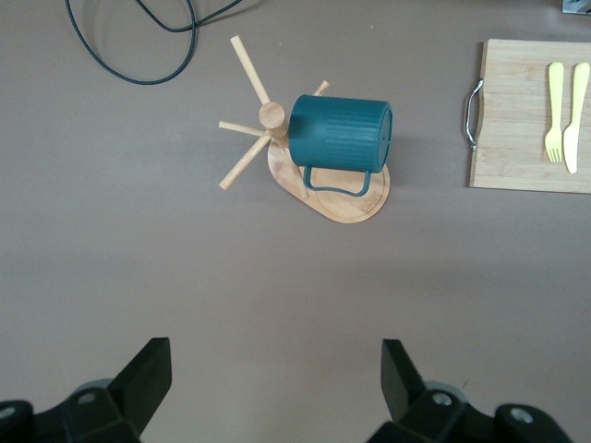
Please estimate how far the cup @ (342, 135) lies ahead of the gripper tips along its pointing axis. 21.3 cm
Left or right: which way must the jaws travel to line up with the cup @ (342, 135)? Right
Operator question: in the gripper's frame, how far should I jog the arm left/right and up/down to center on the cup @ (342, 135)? 5.4 cm to the right and 13.6 cm up
